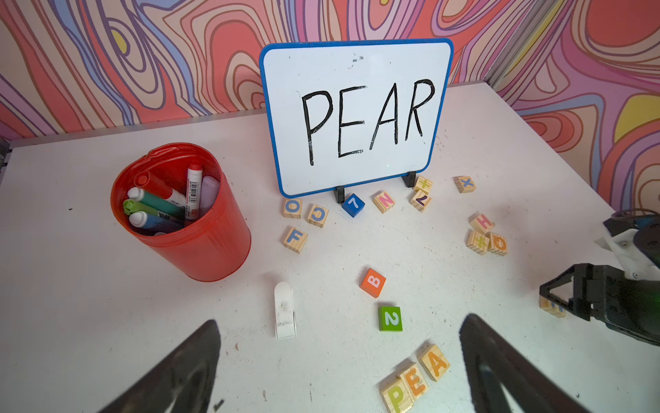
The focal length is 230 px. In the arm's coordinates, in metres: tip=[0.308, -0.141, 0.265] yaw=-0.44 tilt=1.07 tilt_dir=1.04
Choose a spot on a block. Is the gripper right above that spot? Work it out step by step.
Block: at (434, 360)
Going straight down, the gripper lands at: (301, 358)
Offset right in the image ≈ 0.179 m
Offset up in the image ≈ -0.003 m
Image right, in the arm's axes = (cos(yaw), sin(yaw)) = (cos(-0.44), sin(-0.44)) = (0.905, -0.426)
Image up, in the arm's axes = (-sin(yaw), cos(yaw)) = (0.426, 0.905)
Move = offset right × image right + offset up × image up = 0.179 × (0.905, -0.426) + (-0.003) × (0.426, 0.905) = (0.161, -0.079) m
New position = tip + move = (0.308, -0.141) + (0.161, -0.079) = (0.469, -0.220) m
Length of the move = √(0.161² + (-0.079)²) = 0.179 m
Lined up (within 0.02 m)? 0.179 ≥ 0.02, so no
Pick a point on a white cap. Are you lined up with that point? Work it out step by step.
White cap: at (138, 217)
Going straight down, the gripper lands at: (301, 358)
Offset right in the image ≈ -0.175 m
Offset up in the image ≈ 0.107 m
Image right, in the arm's axes = (cos(yaw), sin(yaw)) = (cos(-0.44), sin(-0.44)) = (0.905, -0.426)
Image up, in the arm's axes = (-sin(yaw), cos(yaw)) = (0.426, 0.905)
Move = offset right × image right + offset up × image up = -0.175 × (0.905, -0.426) + 0.107 × (0.426, 0.905) = (-0.113, 0.171) m
New position = tip + move = (0.308, -0.141) + (-0.113, 0.171) = (0.195, 0.030) m
Length of the move = √((-0.113)² + 0.171²) = 0.205 m
Lined up (within 0.02 m)? 0.205 ≥ 0.02, so no
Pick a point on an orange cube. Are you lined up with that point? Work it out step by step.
Orange cube: at (374, 280)
Going straight down, the gripper lands at: (301, 358)
Offset right in the image ≈ 0.105 m
Offset up in the image ≈ 0.095 m
Image right, in the arm's axes = (cos(yaw), sin(yaw)) = (cos(-0.44), sin(-0.44)) = (0.905, -0.426)
Image up, in the arm's axes = (-sin(yaw), cos(yaw)) = (0.426, 0.905)
Move = offset right × image right + offset up × image up = 0.105 × (0.905, -0.426) + 0.095 × (0.426, 0.905) = (0.135, 0.041) m
New position = tip + move = (0.308, -0.141) + (0.135, 0.041) = (0.443, -0.100) m
Length of the move = √(0.135² + 0.041²) = 0.141 m
Lined up (within 0.02 m)? 0.141 ≥ 0.02, so no
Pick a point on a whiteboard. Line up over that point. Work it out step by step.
Whiteboard: at (347, 138)
Going straight down, the gripper lands at: (301, 358)
Offset right in the image ≈ 0.051 m
Offset up in the image ≈ 0.284 m
Image right, in the arm's axes = (cos(yaw), sin(yaw)) = (cos(-0.44), sin(-0.44)) = (0.905, -0.426)
Image up, in the arm's axes = (-sin(yaw), cos(yaw)) = (0.426, 0.905)
Move = offset right × image right + offset up × image up = 0.051 × (0.905, -0.426) + 0.284 × (0.426, 0.905) = (0.167, 0.235) m
New position = tip + move = (0.308, -0.141) + (0.167, 0.235) = (0.475, 0.094) m
Length of the move = √(0.167² + 0.235²) = 0.288 m
Lined up before the move (within 0.02 m)? 0.288 ≥ 0.02, so no
